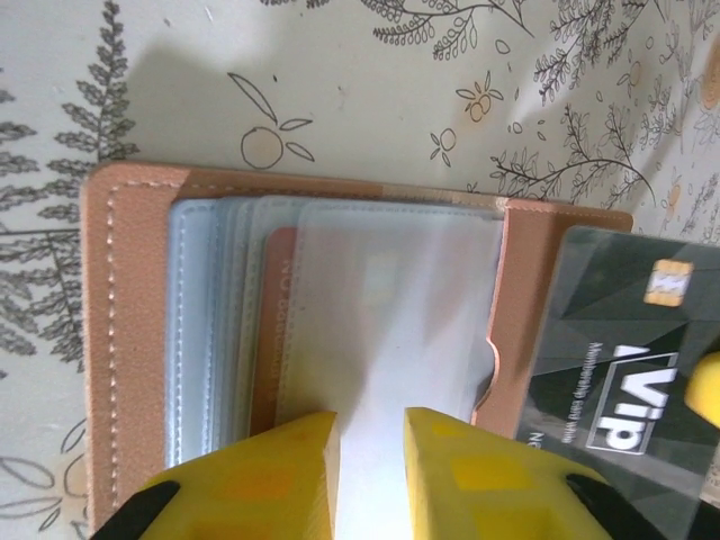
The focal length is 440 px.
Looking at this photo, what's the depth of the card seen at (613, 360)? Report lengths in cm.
around 11.3 centimeters
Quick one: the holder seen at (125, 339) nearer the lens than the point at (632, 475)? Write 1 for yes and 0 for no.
1
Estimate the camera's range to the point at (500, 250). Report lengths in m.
around 0.122 meters
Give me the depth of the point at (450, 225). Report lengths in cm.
around 10.3 centimeters
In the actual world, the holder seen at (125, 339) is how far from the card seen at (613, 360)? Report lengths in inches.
around 4.5 inches
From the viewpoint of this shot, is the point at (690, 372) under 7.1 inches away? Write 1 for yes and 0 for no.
1
